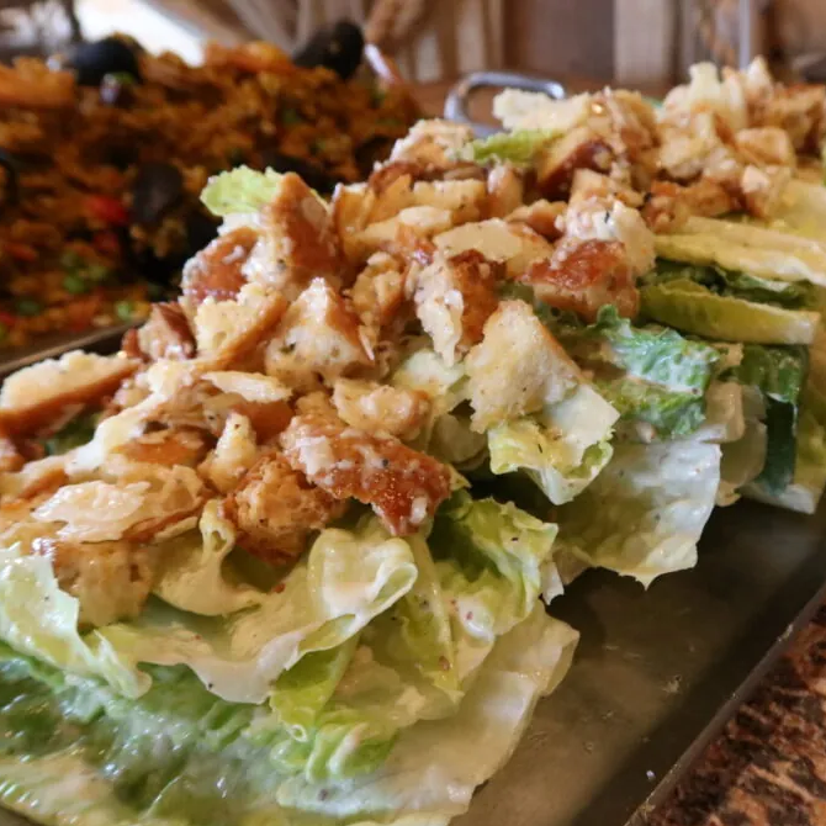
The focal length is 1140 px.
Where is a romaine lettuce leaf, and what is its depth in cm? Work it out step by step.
Pixel: (644, 509)
Opposite edges: (580, 556), (719, 456)
Size in pixels = √((719 - 580)² + (556 - 456)²) = 171 px
Real size ≈ 4.6 cm
Depth = focal length · real size / size in pixels = 1140 · 4.6 / 171 = 30.7 cm
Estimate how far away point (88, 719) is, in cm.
25.6
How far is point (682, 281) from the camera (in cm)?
34.6
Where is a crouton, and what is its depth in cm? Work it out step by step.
Pixel: (368, 471)
Opposite edges: (282, 432), (439, 504)
Size in pixels = √((439 - 282)² + (504 - 432)²) = 173 px
Real size ≈ 4.1 cm
Depth = focal length · real size / size in pixels = 1140 · 4.1 / 173 = 27.0 cm
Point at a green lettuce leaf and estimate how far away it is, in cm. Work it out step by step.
Pixel: (279, 615)
Opposite edges: (133, 661), (416, 562)
Size in pixels = √((416 - 133)² + (661 - 562)²) = 300 px
Real size ≈ 6.7 cm
Depth = focal length · real size / size in pixels = 1140 · 6.7 / 300 = 25.5 cm
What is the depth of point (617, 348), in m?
0.309
